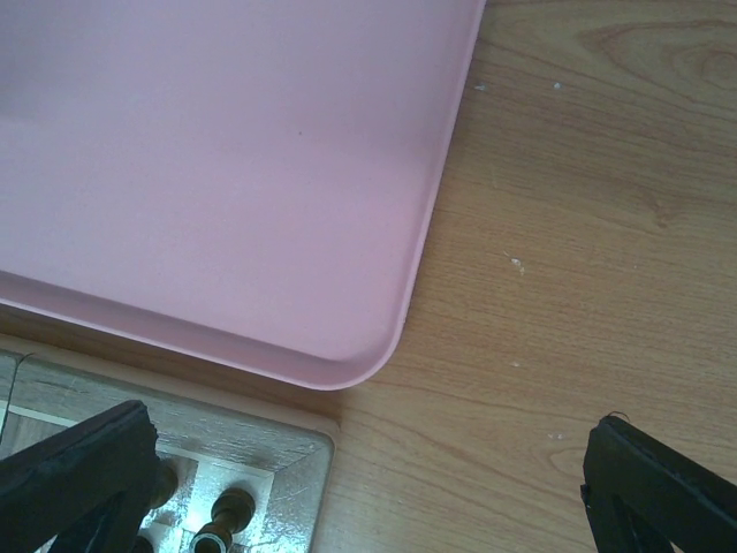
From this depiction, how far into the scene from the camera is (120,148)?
0.218 meters

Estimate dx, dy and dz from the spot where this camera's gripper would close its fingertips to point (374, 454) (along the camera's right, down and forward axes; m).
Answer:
(0.002, 0.051, 0.118)

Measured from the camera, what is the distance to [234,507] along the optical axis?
0.182 metres

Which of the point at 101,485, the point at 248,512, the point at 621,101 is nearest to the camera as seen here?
the point at 101,485

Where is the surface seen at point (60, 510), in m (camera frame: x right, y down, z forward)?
(-0.046, 0.035, 0.066)

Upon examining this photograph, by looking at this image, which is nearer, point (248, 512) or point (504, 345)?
point (248, 512)

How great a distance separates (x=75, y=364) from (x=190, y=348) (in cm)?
5.2

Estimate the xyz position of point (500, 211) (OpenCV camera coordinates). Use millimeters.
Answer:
(61, -30, 211)

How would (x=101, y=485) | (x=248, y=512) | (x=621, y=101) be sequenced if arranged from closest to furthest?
(x=101, y=485), (x=248, y=512), (x=621, y=101)

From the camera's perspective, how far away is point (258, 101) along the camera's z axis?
21.5 centimetres

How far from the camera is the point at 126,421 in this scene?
82 millimetres

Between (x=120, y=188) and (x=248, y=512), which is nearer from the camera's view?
(x=248, y=512)

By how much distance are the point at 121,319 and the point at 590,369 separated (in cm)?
22.0

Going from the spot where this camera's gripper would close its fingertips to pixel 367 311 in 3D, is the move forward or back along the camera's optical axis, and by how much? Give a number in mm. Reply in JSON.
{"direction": "forward", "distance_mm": 116}

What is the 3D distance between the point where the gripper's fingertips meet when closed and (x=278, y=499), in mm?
120

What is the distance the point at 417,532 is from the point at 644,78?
237 millimetres

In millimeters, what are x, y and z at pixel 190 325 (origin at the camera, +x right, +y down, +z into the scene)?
(-85, 24, 215)

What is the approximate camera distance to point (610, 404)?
0.681 feet

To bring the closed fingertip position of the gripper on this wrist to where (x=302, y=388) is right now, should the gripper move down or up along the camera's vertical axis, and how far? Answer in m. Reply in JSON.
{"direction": "down", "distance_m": 0.020}

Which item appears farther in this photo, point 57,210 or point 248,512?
point 57,210

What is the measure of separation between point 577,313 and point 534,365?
31mm

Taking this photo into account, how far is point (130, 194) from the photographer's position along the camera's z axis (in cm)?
21.7

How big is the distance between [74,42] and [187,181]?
0.090m

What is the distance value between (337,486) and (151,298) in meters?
0.127

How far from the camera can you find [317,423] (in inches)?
7.98

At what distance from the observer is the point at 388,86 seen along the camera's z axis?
0.694 ft

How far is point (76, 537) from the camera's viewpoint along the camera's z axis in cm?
7.8
